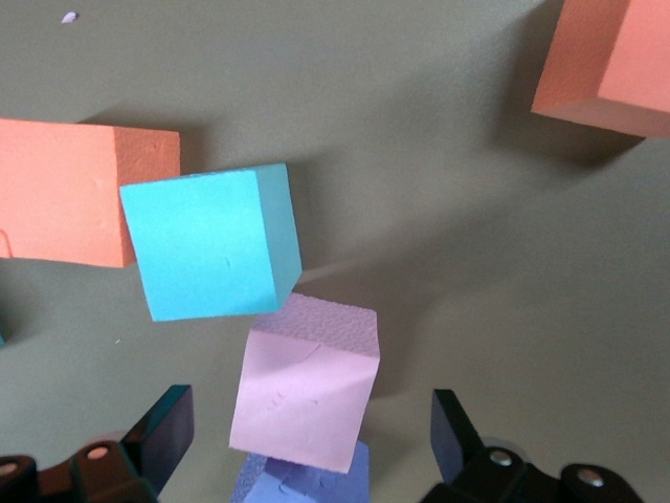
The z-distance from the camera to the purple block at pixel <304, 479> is 210 mm.
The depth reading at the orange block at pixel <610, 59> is 146 mm.
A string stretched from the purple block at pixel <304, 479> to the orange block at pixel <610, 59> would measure 230 mm.
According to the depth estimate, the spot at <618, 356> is 235 mm from the camera.
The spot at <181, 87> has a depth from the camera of 213 mm.
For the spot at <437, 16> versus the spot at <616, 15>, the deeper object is the spot at <437, 16>.
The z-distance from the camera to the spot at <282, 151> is 218 mm.
